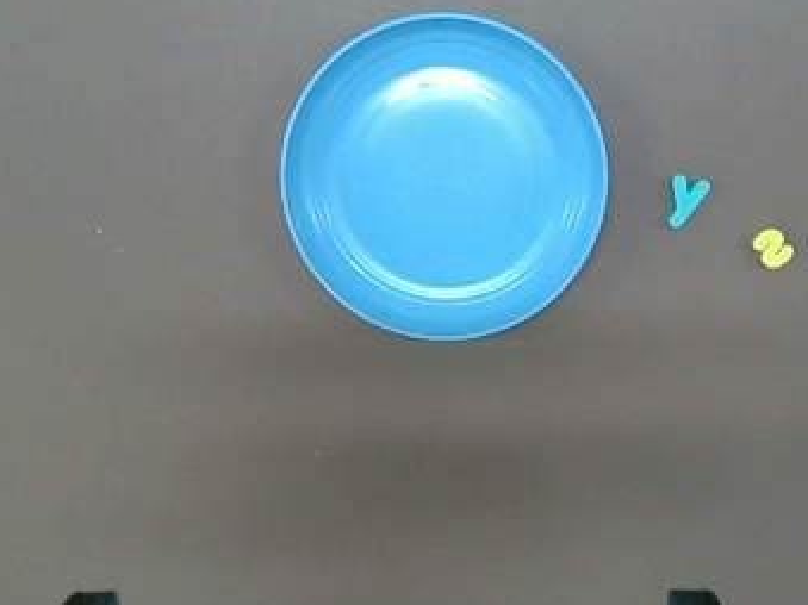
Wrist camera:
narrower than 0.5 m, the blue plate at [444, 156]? yes
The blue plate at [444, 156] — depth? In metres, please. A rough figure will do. 0.57
